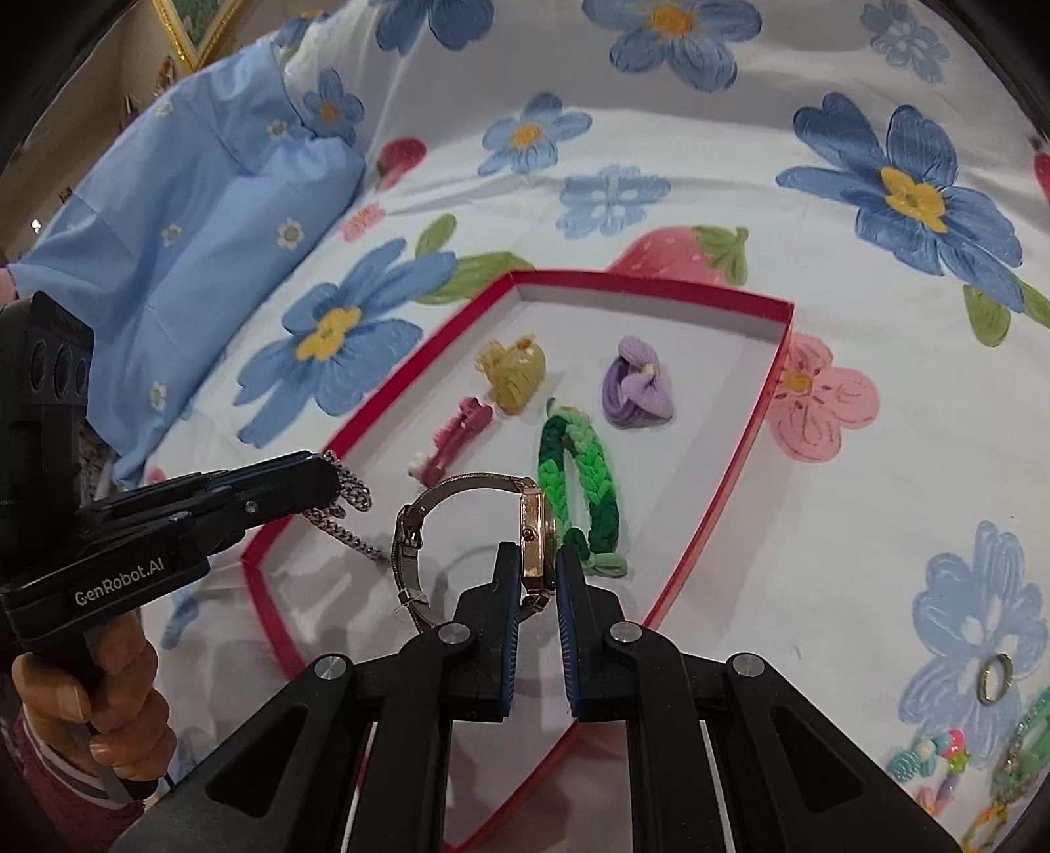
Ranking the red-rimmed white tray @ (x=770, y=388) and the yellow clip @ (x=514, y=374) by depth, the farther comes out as the yellow clip.
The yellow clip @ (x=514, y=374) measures 35 mm across.
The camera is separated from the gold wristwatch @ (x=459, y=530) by 193 mm.
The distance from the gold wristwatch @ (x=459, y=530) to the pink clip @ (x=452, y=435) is 56 mm.
